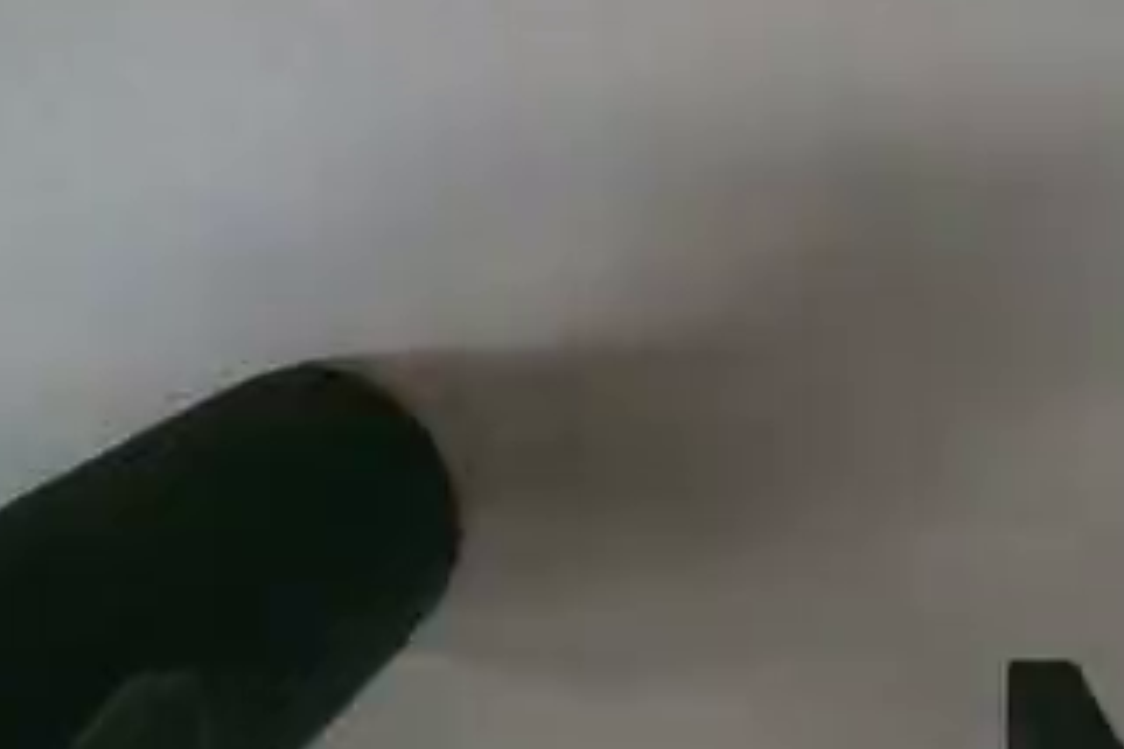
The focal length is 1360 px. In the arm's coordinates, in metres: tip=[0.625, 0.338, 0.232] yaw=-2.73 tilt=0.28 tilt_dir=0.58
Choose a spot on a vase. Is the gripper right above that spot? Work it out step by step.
Vase: at (169, 579)
Going straight down, the gripper lands at: (888, 272)
Gap right in the picture ≈ -0.146 m
Gap up in the picture ≈ -0.054 m
Picture right, in the arm's axes = (cos(yaw), sin(yaw)) = (cos(-2.73), sin(-2.73)) = (-0.916, -0.400)
Picture up, in the arm's axes = (-sin(yaw), cos(yaw)) = (0.400, -0.916)
Move = gap right · picture right + gap up · picture up = -0.146 · (-0.916, -0.400) + (-0.054) · (0.400, -0.916) = (0.112, 0.108) m
New position = tip + move = (0.625, 0.338) + (0.112, 0.108) = (0.737, 0.446) m
Distance to move = √(0.112² + 0.108²) = 0.156 m
Lined up (within 0.02 m)? 0.156 ≥ 0.02, so no
